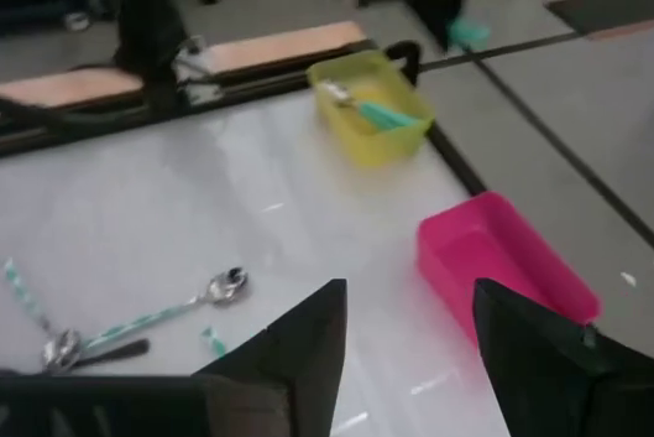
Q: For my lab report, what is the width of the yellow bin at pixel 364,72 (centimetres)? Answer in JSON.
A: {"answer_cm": 13.9}
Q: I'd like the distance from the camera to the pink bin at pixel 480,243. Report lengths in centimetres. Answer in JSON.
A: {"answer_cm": 52.9}
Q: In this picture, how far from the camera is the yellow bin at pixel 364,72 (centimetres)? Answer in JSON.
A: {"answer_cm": 67.4}
